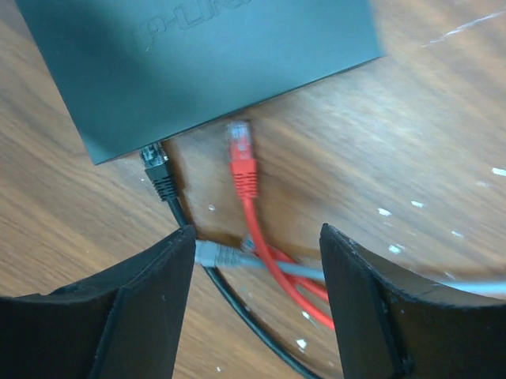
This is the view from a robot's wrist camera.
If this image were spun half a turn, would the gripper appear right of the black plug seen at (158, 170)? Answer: no
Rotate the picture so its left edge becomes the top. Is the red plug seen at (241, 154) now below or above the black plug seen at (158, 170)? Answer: below
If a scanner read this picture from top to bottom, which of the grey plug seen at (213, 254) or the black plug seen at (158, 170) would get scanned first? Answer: the black plug
